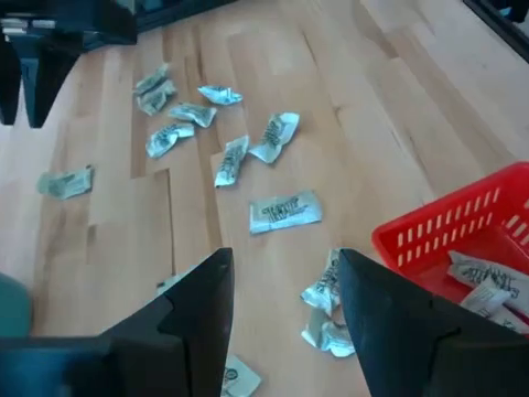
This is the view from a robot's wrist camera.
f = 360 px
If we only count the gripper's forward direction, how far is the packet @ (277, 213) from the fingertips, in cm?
18.4 cm
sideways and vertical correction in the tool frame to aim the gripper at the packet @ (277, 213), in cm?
right 0.8 cm, down 5.7 cm
